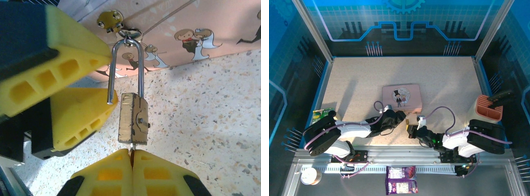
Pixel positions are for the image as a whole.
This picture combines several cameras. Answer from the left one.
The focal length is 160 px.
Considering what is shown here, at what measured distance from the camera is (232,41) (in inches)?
4.44

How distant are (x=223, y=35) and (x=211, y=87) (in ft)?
0.12

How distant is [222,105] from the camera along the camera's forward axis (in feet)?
0.38

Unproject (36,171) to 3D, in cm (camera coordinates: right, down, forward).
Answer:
(-15.3, 11.5, 25.5)

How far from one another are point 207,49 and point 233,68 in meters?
0.03

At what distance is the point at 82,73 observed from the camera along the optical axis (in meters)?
0.08

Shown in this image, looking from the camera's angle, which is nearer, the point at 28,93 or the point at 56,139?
the point at 28,93

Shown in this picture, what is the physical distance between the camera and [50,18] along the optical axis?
0.237 feet

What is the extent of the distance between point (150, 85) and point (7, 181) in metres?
0.35

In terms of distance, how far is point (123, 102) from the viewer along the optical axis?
0.305 ft

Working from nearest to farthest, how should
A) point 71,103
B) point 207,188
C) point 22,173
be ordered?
point 207,188 → point 71,103 → point 22,173

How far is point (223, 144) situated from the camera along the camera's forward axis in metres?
0.10

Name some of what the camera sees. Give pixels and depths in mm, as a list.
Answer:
- pink tin (196, 32): 111 mm
- brass padlock (132, 118): 88 mm
- key (131, 148): 90 mm

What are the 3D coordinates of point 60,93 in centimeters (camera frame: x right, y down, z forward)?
(-6.1, -0.5, 13.8)

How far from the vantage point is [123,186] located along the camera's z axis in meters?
0.06

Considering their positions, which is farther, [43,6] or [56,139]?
[56,139]

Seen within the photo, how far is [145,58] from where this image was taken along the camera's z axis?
0.15 meters

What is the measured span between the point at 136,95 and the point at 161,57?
0.222ft
